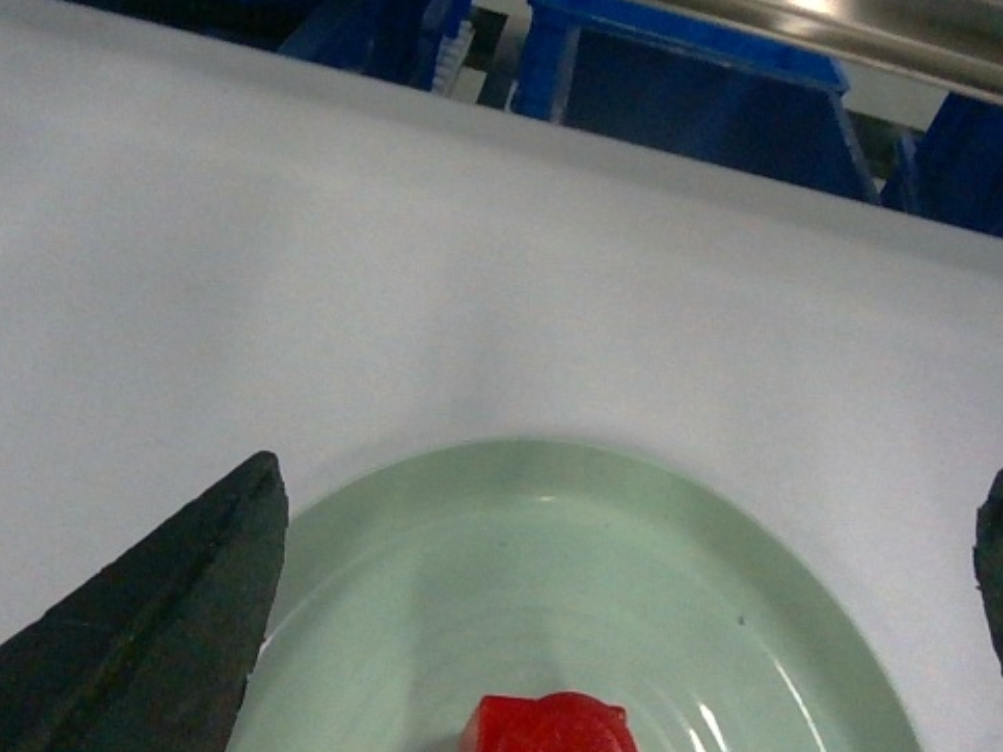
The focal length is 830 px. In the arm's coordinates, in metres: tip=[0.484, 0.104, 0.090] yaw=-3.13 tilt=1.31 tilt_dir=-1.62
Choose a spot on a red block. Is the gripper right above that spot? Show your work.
Red block: at (551, 740)
Spot straight below the gripper: (521, 695)
Gap right in the picture ≈ 0.006 m
Gap up in the picture ≈ -0.008 m
Picture right, in the arm's axes = (cos(yaw), sin(yaw)) = (cos(-3.13), sin(-3.13)) = (-1.000, -0.012)
Picture up, in the arm's axes = (-sin(yaw), cos(yaw)) = (0.012, -1.000)
Move = gap right · picture right + gap up · picture up = 0.006 · (-1.000, -0.012) + (-0.008) · (0.012, -1.000) = (-0.006, 0.008) m
New position = tip + move = (0.484, 0.104) + (-0.006, 0.008) = (0.478, 0.112) m
Length of the move = √((-0.006)² + 0.008²) = 0.010 m
Lined up (within 0.02 m)? 0.010 < 0.02, so yes
